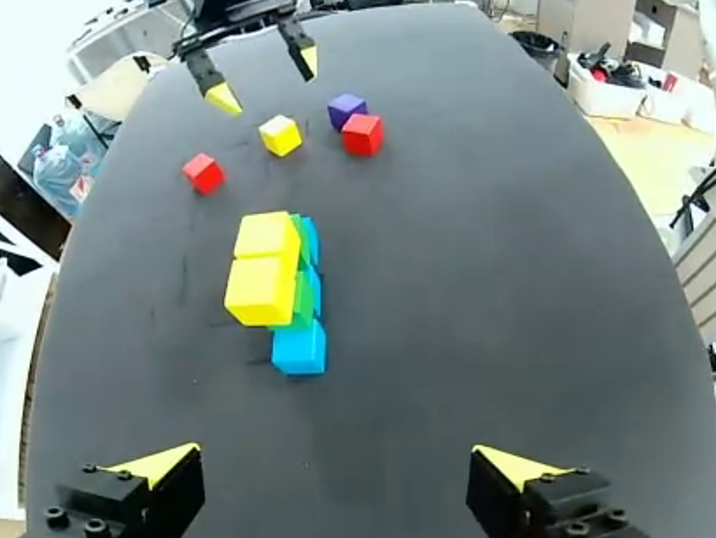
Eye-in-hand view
The z-distance from the camera to the surface at <461, 309> is 0.266 m.
The depth at the surface at <515, 114> is 0.380 m.
Seen from the camera, of the surface at <130, 28> and the surface at <128, 326> the further one is the surface at <130, 28>.
